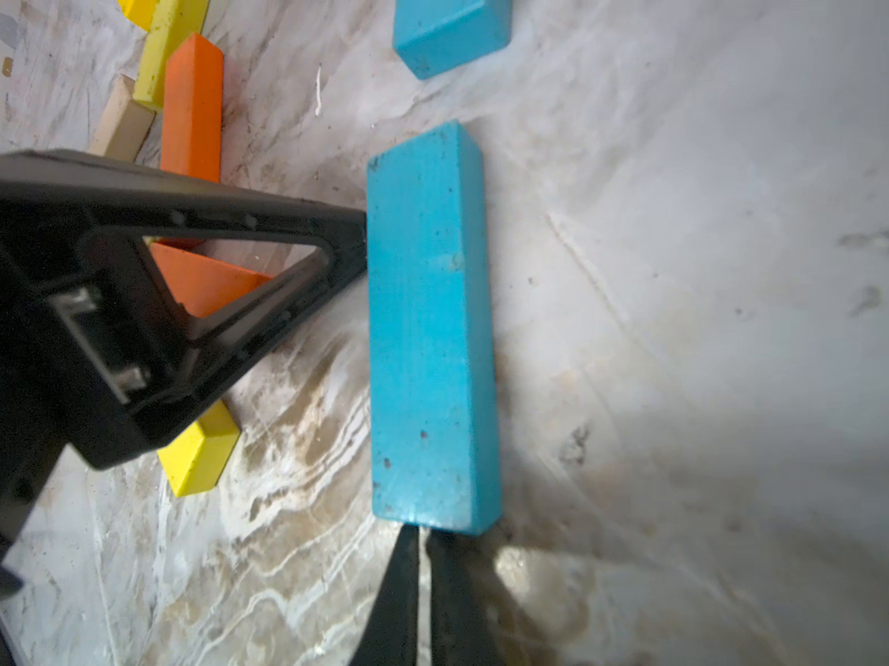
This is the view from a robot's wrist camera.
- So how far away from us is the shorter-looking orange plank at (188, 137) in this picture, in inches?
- roughly 6.6 inches
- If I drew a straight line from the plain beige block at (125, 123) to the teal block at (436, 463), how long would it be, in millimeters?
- roughly 268 millimeters
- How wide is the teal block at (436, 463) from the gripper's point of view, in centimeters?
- roughly 3.0 centimeters
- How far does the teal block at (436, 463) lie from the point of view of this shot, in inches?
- roughly 3.3 inches
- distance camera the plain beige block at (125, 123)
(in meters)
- roughly 0.221 meters
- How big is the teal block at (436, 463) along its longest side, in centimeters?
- roughly 8.6 centimeters
